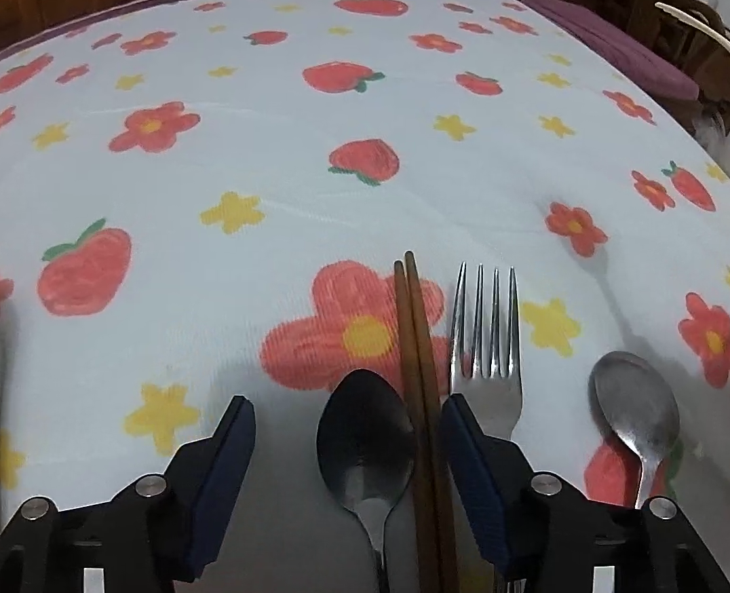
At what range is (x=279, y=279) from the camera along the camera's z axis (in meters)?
0.157

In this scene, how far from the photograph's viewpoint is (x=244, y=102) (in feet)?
0.745

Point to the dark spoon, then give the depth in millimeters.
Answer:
[366, 435], 112 millimeters

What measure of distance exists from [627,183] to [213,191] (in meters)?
0.243

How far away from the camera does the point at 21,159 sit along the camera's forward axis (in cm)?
19.4

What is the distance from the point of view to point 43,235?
0.160m

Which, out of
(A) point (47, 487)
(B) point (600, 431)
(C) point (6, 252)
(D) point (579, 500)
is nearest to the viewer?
(D) point (579, 500)

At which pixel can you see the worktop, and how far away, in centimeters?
(228,123), 21.3 centimeters

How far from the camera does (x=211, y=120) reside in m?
0.215

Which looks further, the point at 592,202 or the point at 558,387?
the point at 592,202

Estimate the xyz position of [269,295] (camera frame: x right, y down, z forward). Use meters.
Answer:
(-0.035, 0.000, 0.152)

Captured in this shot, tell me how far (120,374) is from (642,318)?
218 millimetres

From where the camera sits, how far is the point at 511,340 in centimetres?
14.7

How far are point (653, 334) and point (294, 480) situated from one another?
0.163m

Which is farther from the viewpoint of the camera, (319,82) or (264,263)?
(319,82)

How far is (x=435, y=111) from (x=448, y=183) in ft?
0.229

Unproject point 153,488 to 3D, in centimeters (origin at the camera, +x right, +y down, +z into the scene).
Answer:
(-4.3, 4.0, 7.2)

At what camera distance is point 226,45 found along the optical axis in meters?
0.281

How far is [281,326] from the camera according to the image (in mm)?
145
